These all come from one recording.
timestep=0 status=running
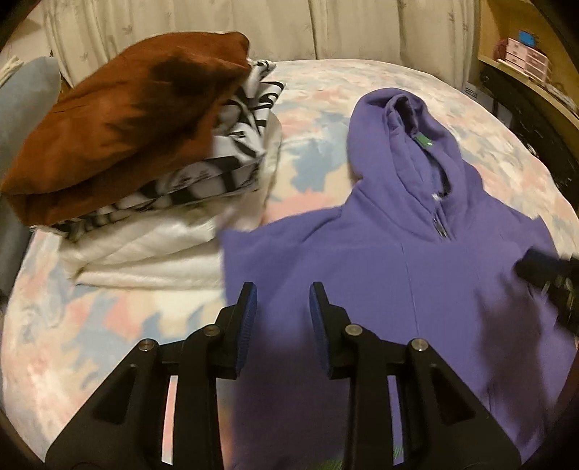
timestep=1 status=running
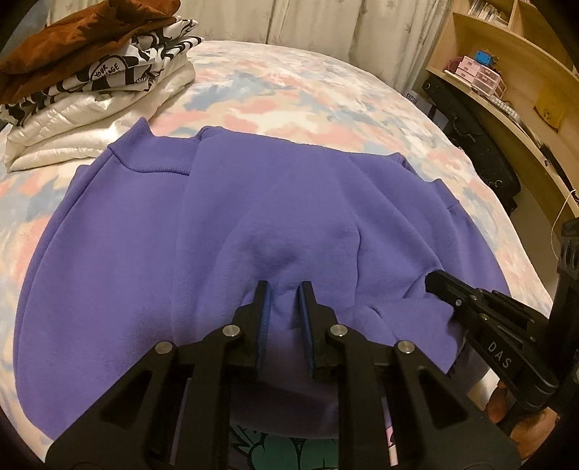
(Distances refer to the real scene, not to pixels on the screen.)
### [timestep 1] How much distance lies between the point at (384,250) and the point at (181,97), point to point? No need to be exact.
approximately 39 centimeters

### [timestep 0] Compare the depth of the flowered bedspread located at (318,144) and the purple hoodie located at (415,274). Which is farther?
the flowered bedspread

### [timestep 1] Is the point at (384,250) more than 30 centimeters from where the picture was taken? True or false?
false

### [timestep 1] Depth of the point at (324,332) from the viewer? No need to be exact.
approximately 8 centimeters

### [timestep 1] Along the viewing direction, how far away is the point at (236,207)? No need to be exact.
approximately 15 centimeters

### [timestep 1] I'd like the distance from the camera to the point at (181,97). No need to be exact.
approximately 31 centimeters

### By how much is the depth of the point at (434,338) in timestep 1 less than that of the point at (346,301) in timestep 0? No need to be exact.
7 centimeters

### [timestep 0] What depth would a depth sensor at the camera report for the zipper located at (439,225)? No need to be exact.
approximately 23 centimeters

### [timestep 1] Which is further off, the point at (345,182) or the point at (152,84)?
the point at (152,84)

